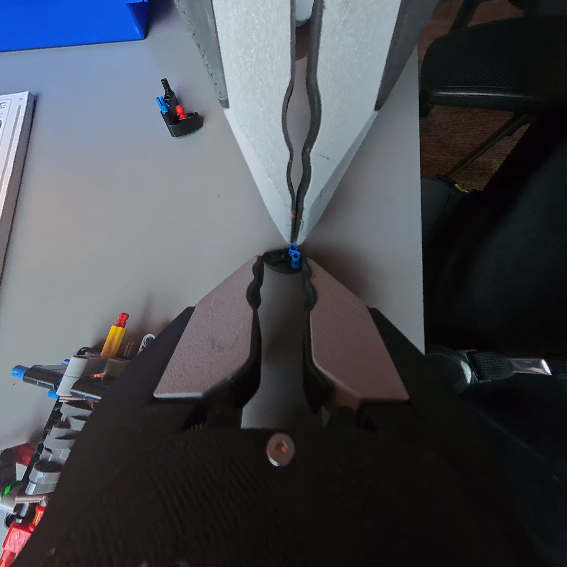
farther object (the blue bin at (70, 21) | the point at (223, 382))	the blue bin at (70, 21)
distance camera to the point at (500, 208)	17.2 cm
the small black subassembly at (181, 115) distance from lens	17.5 cm
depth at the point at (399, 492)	4.4 cm
